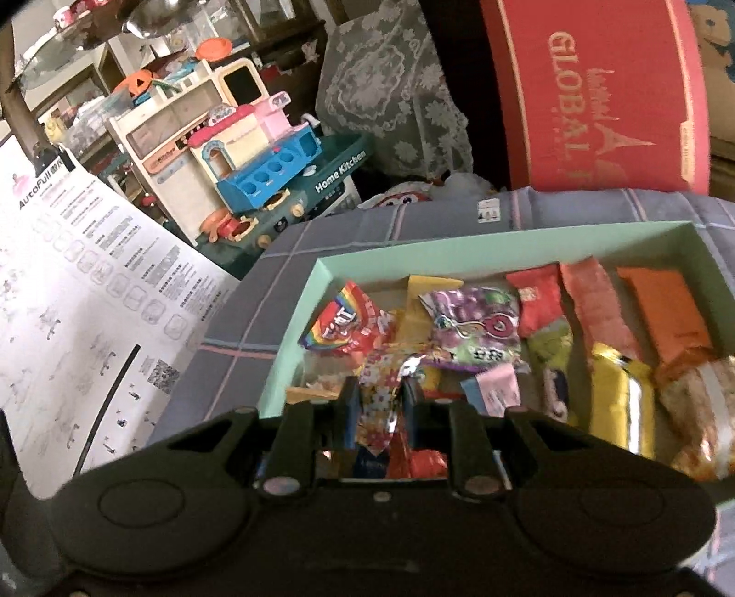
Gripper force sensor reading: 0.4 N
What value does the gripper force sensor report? The gripper force sensor reports 0.4 N.
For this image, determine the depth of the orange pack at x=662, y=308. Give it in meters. Approximately 0.208 metres.
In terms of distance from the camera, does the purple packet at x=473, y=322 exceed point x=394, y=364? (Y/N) Y
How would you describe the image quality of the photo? Somewhat soft and grainy
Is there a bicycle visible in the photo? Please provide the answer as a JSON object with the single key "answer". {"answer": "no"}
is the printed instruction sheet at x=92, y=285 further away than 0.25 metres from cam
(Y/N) Y
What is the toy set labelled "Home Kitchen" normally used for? Pretend cooking play
